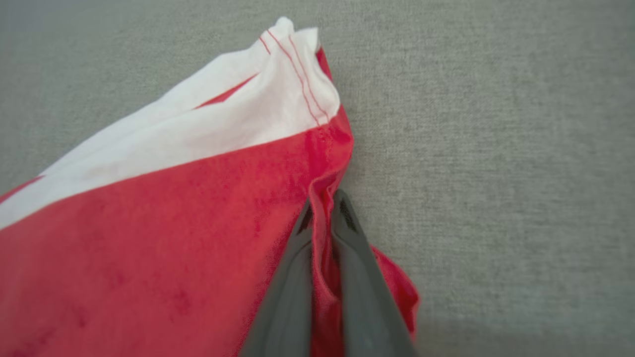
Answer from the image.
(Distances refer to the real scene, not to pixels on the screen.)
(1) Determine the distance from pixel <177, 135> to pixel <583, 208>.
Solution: 16.0 cm
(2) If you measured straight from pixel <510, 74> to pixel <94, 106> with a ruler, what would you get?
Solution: 21.6 cm
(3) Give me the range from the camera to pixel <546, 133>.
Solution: 9.1 cm
